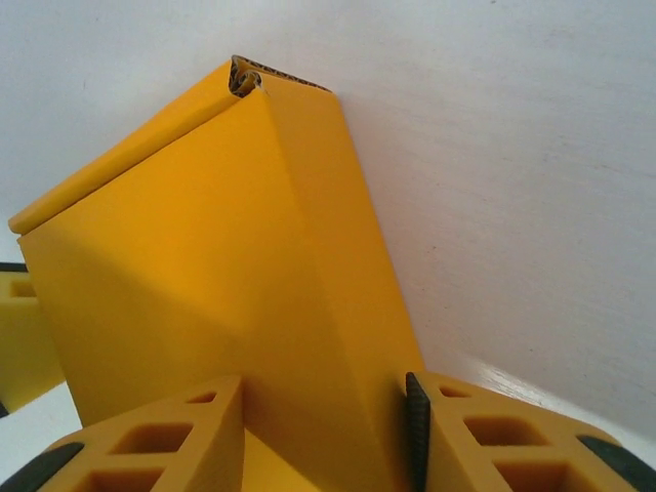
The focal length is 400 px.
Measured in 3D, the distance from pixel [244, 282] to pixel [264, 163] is 25 mm.
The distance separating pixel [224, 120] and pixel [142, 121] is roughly 79 mm.
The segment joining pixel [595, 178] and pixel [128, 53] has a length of 147 mm.
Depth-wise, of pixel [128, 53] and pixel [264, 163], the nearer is pixel [264, 163].
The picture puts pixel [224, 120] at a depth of 79 mm.
